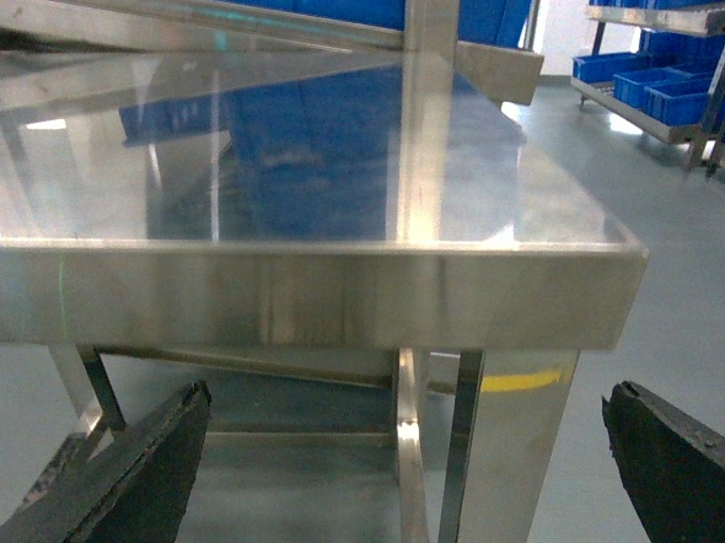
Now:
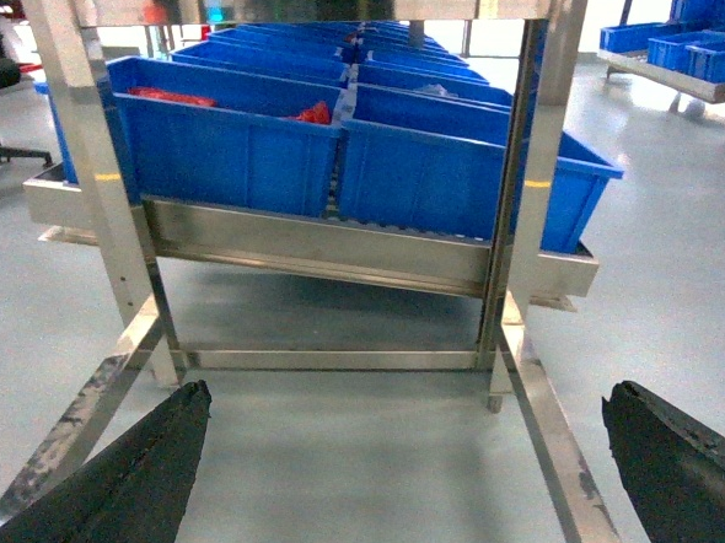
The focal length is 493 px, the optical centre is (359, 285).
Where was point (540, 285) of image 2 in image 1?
[441, 379]
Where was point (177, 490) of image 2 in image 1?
on the gripper
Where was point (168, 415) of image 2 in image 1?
on the gripper
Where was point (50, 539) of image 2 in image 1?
on the gripper
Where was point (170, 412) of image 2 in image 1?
on the gripper
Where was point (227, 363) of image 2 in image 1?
hidden
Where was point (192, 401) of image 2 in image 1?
on the gripper
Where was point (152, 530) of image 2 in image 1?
on the gripper
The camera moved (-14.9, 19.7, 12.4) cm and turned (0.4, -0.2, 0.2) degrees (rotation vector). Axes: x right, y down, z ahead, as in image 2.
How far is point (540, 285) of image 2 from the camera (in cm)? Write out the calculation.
In image 1: (441, 379)
Lens distortion: small
With the camera's turn undone = (441, 379) rotated by (-0.4, 0.2, -0.2) degrees = (443, 382)
Disparity in x = 443 - 540 = -97 px
Pixels from centre = 443 - 359 = 84 px
Depth = (focal length * move right - pixels from centre * move ahead) / disparity = (493 * (-14.9) - 84 * 12.4) / (-97) = (-7345.7 - 1041.6) / (-97) = -8387.3 / (-97) = 86.5 cm
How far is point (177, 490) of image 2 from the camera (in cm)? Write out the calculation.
In image 1: it moves with the camera, so can't triangulate
Depth: about 9.0 cm
